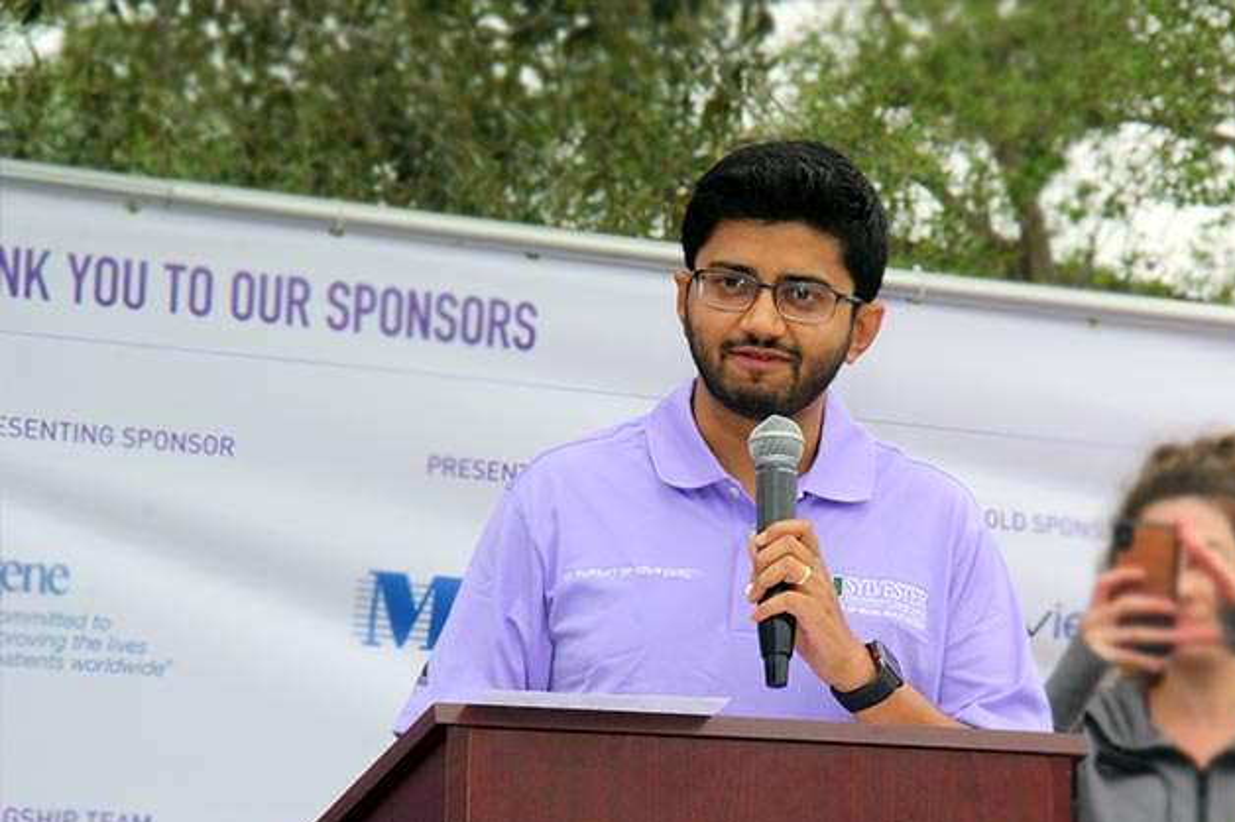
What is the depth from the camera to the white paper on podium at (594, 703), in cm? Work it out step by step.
Edge pixels: (473, 697), (724, 708)
Physical size across the view: about 27.3 cm
Size in pixels = sqrt((724 - 473)^2 + (708 - 697)^2) = 251 px
Focal length: about 5710 px
Distance = focal length * physical size / size in pixels = 5710 * 27.3 / 251 = 621.0 cm
